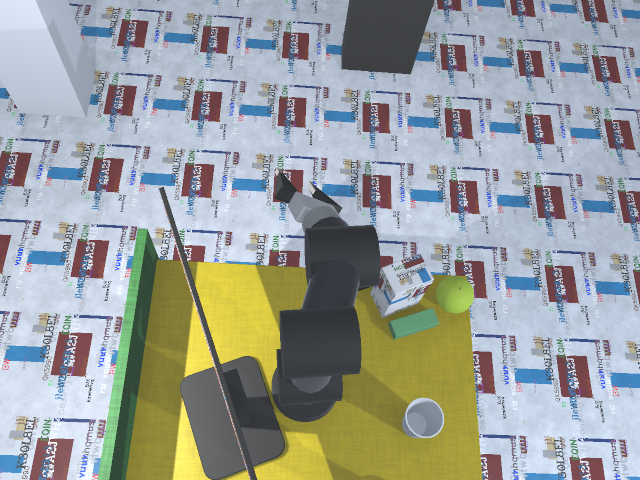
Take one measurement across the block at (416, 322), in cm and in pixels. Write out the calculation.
True size: about 11.2 cm
Endpoints: (390, 331), (436, 316)
Apparent size = sqrt((436 - 390)^2 + (331 - 316)^2) = 48 px
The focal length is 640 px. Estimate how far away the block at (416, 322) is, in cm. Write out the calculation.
Depth = focal length * true size / apparent size = 640 * 11.2 / 48 = 149.3 cm
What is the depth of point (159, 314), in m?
1.397
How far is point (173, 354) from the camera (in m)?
1.364
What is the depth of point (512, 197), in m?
2.582
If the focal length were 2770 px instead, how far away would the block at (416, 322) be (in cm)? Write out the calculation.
Depth = focal length * true size / apparent size = 2770 * 11.2 / 48 = 646.3 cm
